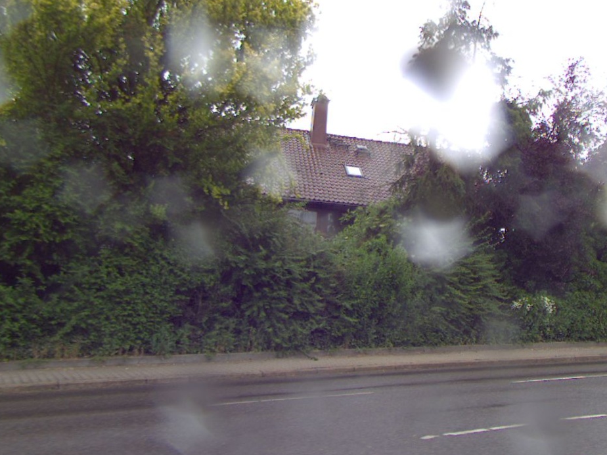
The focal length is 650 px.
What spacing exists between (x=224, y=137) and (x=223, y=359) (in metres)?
4.59

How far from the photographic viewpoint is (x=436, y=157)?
20960 mm

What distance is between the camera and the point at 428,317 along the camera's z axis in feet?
57.0

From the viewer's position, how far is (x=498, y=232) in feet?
69.1

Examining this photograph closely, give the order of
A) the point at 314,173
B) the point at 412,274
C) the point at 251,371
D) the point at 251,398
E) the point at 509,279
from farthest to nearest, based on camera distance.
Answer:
the point at 314,173, the point at 509,279, the point at 412,274, the point at 251,398, the point at 251,371

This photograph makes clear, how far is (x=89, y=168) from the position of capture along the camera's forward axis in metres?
13.6

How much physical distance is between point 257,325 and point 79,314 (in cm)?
399

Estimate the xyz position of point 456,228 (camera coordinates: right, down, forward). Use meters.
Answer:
(4.55, 0.03, 19.14)

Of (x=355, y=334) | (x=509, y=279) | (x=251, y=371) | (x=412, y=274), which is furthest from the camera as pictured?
(x=509, y=279)

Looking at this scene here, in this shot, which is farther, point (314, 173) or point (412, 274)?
point (314, 173)

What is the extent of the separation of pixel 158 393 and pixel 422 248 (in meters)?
8.63

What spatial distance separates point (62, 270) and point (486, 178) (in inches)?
560

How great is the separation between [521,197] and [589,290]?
13.5 feet

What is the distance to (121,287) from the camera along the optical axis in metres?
13.9

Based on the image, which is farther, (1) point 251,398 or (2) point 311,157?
(2) point 311,157

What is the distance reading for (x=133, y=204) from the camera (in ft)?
46.2

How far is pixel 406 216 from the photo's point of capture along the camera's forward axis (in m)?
19.0

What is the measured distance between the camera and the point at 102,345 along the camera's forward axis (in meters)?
13.6

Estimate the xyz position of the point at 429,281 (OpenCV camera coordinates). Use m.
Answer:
(3.52, 1.46, 17.88)

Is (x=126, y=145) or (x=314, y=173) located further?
(x=314, y=173)

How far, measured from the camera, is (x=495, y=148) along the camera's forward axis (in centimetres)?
1908

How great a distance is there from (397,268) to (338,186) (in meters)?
11.0

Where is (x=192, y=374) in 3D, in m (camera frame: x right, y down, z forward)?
(-2.10, 2.69, 12.20)
